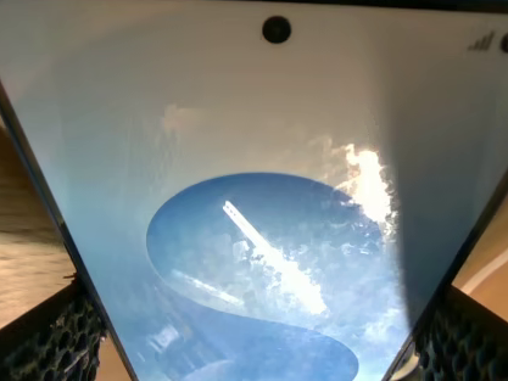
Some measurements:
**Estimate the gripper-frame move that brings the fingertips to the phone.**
0.3 cm to the right, then 5.3 cm up, then 1.7 cm back.

